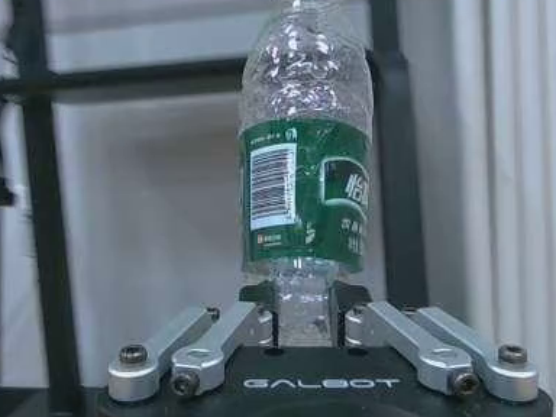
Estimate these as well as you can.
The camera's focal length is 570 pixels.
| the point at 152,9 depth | 884mm |
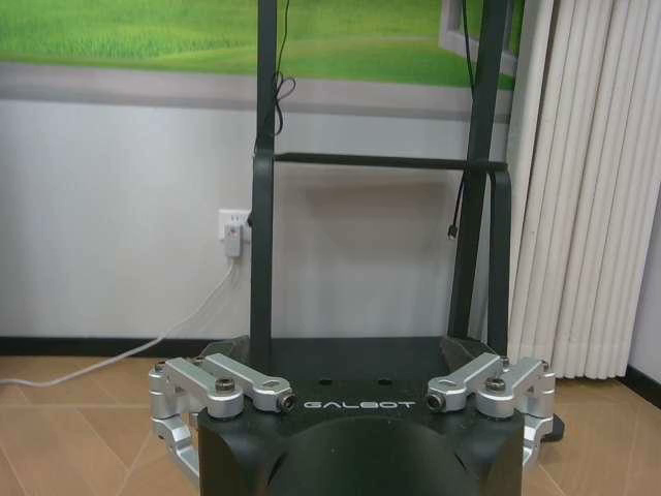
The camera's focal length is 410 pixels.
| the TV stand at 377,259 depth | 1139mm |
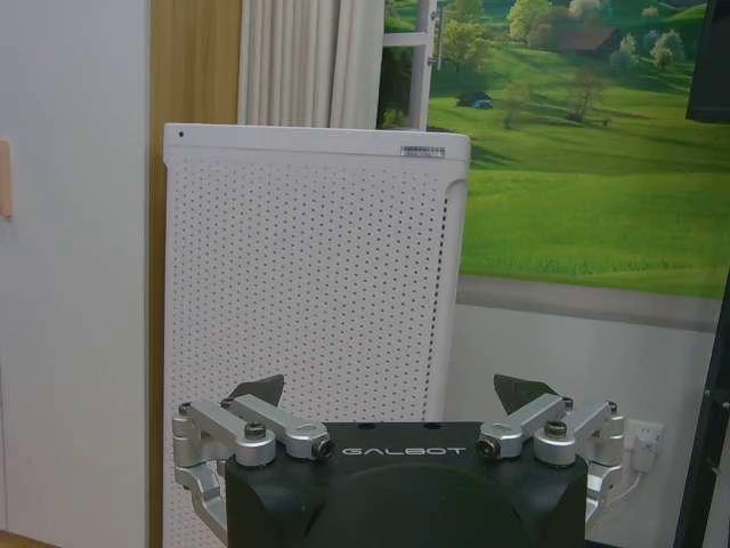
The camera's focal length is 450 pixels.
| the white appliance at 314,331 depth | 804mm |
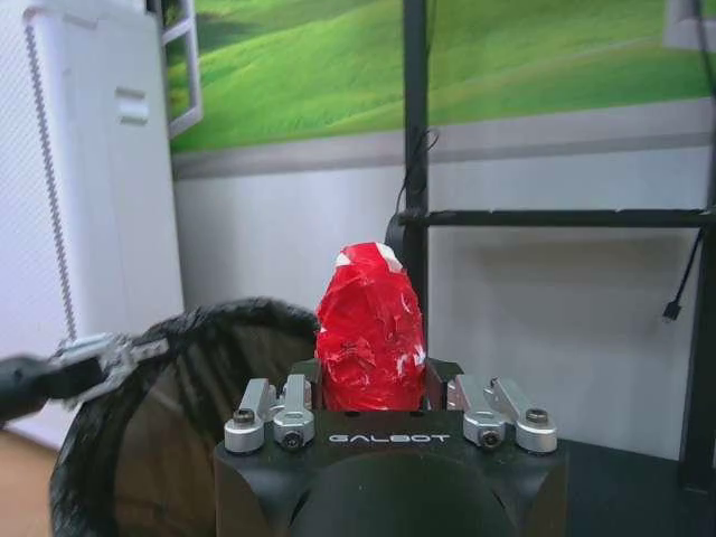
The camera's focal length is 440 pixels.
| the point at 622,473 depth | 826mm |
